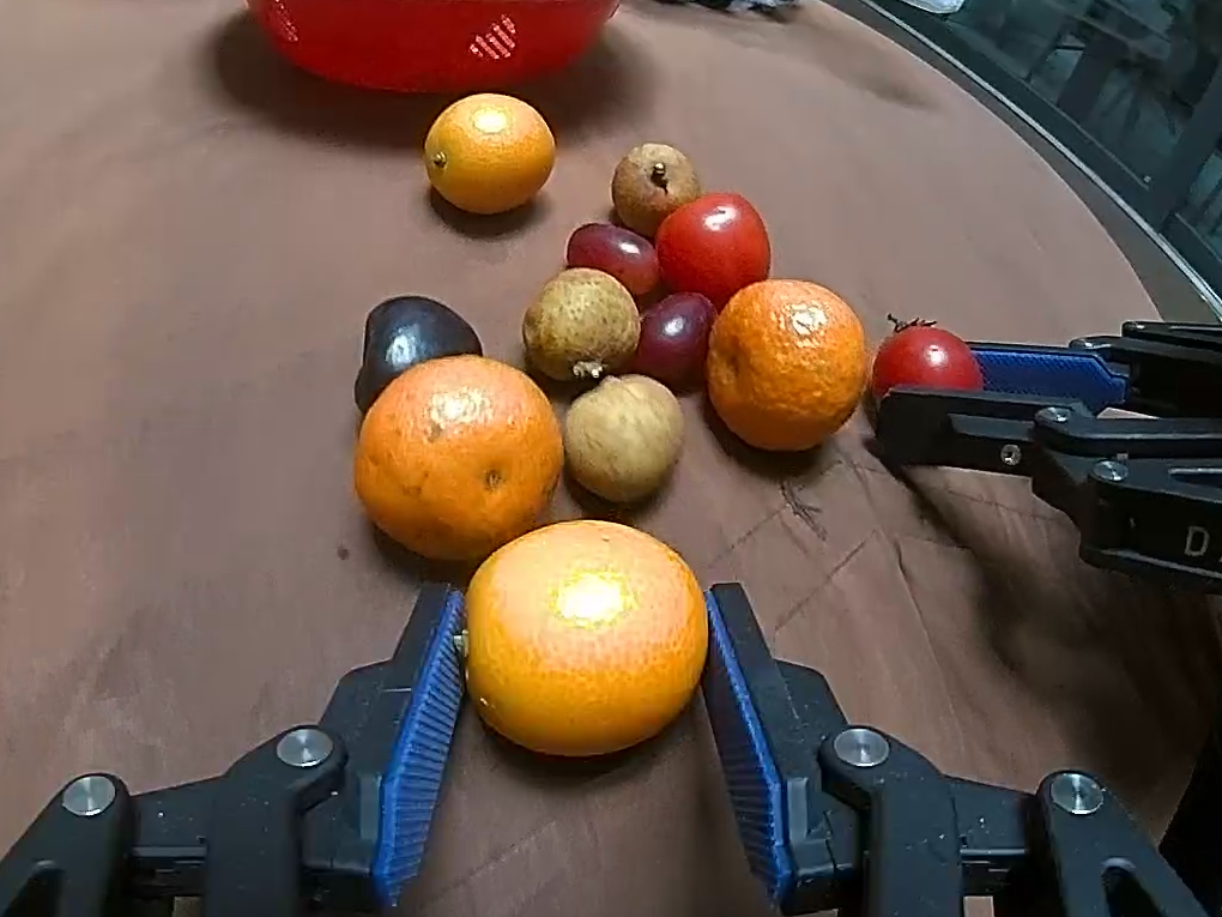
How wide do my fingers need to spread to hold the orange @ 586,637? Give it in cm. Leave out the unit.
3.6

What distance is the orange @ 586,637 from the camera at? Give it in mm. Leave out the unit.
101

